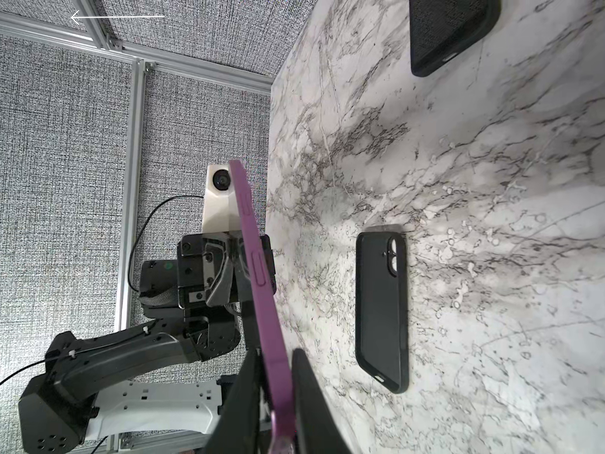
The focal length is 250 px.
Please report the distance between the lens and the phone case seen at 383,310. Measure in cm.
About 29.4 centimetres.

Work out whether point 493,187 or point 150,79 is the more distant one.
Point 150,79.

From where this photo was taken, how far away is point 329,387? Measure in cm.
About 39.3 centimetres.

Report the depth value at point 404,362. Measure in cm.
About 26.1 centimetres.

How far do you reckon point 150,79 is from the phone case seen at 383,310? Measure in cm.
About 83.8 centimetres.

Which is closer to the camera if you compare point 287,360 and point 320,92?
Point 287,360.

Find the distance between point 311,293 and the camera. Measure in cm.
About 46.1 centimetres.

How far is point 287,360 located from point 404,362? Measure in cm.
About 22.3 centimetres.

